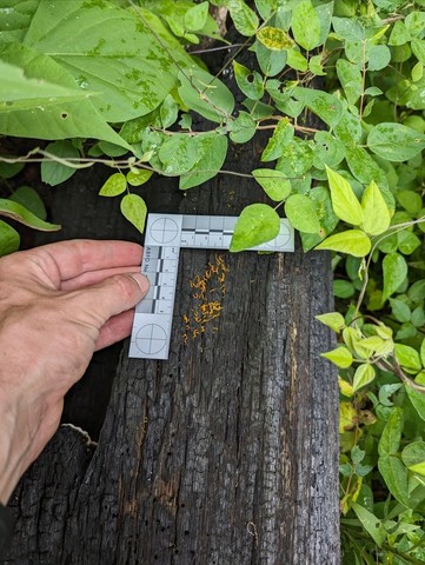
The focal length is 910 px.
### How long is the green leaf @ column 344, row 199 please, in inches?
1.7 in

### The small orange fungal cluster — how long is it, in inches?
2.7 in

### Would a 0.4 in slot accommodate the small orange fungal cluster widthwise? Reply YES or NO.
NO

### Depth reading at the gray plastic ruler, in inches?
26.1 in

